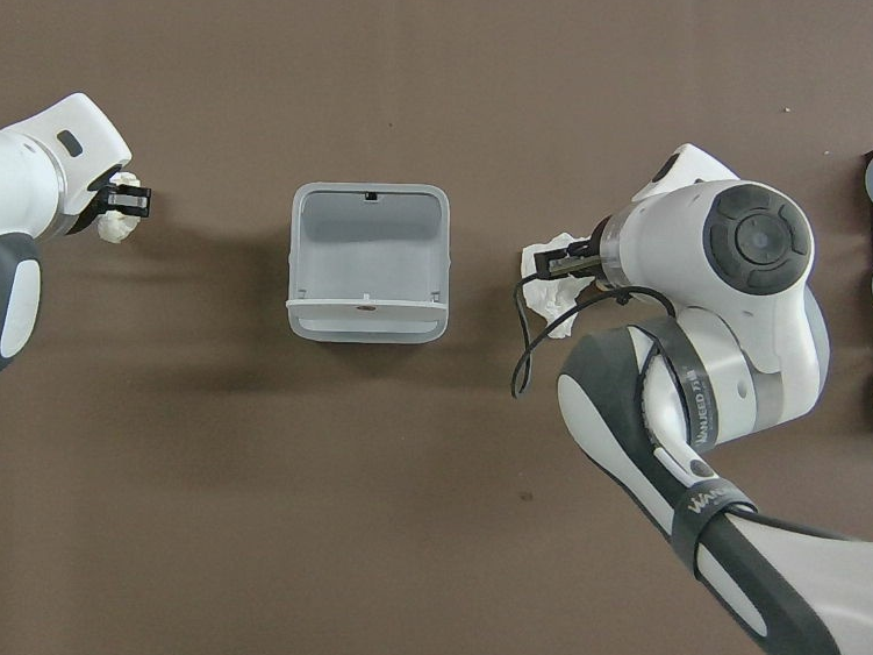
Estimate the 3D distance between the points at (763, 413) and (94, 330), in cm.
65.9
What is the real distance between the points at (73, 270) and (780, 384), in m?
0.703
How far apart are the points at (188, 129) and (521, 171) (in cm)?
37.8
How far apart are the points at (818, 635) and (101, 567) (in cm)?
68.0
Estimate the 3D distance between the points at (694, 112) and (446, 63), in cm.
28.8
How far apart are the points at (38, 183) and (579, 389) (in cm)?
41.4
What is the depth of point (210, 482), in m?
0.849
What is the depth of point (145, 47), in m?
0.919
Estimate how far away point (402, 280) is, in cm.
87.7
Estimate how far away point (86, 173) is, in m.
0.620
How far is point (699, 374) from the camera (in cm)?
52.8
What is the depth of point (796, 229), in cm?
50.2
